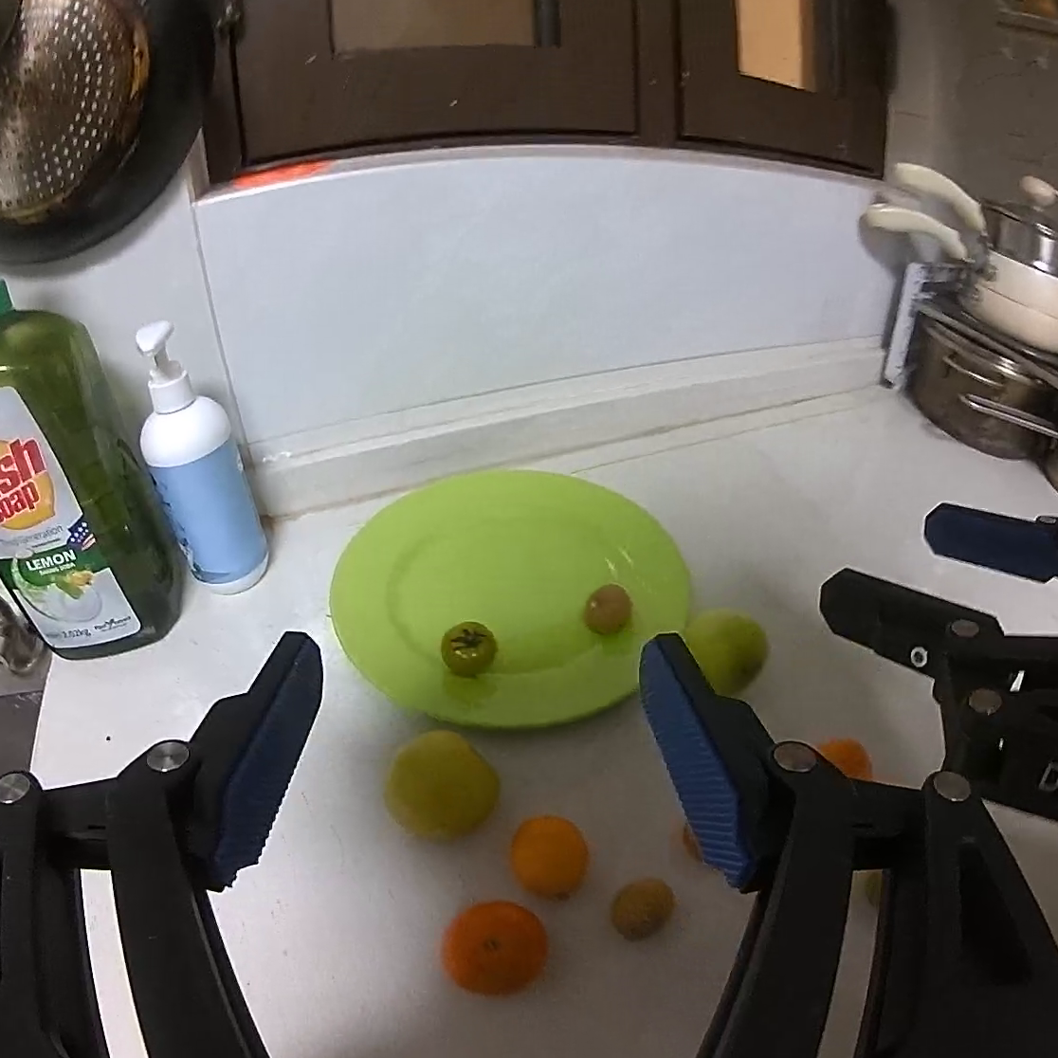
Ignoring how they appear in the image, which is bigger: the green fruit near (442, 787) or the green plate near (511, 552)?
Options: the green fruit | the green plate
the green plate
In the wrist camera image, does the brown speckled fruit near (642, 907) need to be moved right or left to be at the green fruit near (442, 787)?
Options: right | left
left
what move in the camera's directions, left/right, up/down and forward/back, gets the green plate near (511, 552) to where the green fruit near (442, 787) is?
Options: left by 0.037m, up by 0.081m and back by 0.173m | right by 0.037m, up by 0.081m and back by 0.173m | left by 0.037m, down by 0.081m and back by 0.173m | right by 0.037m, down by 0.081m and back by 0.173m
left by 0.037m, down by 0.081m and back by 0.173m
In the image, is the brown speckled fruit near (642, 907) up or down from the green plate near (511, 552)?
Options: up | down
down
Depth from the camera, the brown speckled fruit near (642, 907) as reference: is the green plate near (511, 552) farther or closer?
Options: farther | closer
farther
